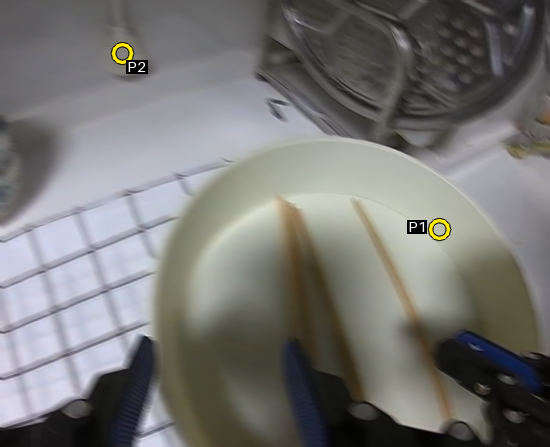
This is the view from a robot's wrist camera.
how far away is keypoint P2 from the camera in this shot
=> 12.7 in.
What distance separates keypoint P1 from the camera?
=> It's roughly 11.9 in from the lens.
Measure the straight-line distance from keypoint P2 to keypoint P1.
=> Roughly 15.0 in.
